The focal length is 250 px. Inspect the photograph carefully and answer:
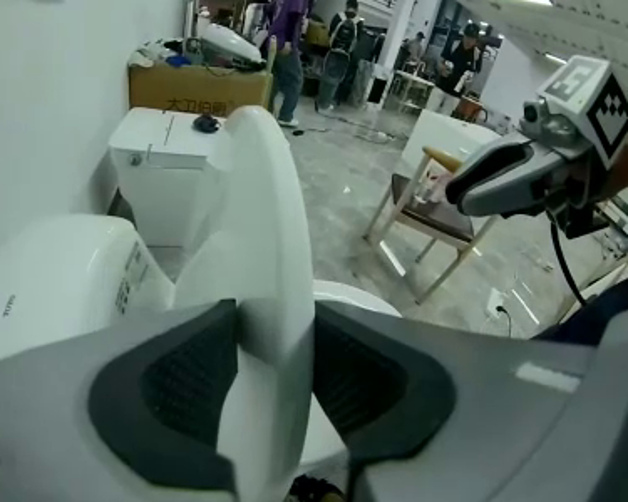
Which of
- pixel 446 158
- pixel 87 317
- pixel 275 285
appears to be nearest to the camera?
pixel 275 285

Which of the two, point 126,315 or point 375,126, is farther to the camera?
point 375,126

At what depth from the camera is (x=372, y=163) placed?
2299 mm

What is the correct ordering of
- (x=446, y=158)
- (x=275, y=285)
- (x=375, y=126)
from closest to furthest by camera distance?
(x=275, y=285), (x=446, y=158), (x=375, y=126)

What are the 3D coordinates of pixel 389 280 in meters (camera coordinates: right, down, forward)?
(0.381, 0.155, 1.323)

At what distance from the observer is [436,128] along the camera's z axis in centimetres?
219.8

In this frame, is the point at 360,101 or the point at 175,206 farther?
the point at 360,101

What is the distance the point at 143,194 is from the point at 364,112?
12.515 feet

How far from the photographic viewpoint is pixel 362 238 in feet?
4.894

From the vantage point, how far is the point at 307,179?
175.7cm

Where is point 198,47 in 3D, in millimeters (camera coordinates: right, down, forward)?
(-622, -1100, 991)

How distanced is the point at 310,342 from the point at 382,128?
3.743 m

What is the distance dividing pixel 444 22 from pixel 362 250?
5.335m

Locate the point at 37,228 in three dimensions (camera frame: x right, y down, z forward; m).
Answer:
(-0.359, -0.002, 0.221)

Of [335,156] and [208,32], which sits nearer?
[208,32]

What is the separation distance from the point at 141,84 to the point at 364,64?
3.678m

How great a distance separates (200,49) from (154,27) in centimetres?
78.3

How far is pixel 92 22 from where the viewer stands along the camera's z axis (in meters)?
0.400

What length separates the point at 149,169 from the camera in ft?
2.278

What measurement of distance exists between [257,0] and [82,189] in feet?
17.402

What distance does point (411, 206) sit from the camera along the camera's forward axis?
101.4 centimetres

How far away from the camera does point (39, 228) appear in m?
0.223

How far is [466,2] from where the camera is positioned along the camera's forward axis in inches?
117.94
